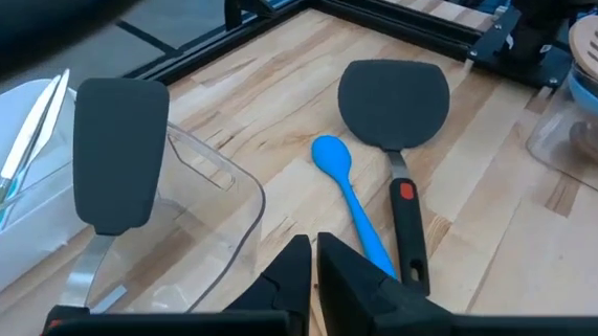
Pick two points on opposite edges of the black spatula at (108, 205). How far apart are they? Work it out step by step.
Physical span: about 6.1 cm
Edge pixels: (76, 201), (151, 211)
Span in pixels = sqrt((151 - 76)^2 + (211 - 201)^2) = 76 px
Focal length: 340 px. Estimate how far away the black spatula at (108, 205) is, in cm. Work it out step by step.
Depth = focal length * physical span / span in pixels = 340 * 6.1 / 76 = 27.3 cm
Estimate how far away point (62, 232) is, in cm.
30.9
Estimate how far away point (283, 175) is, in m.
0.376
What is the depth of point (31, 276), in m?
0.299
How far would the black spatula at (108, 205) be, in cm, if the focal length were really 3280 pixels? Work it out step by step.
Depth = focal length * physical span / span in pixels = 3280 * 6.1 / 76 = 263.3 cm
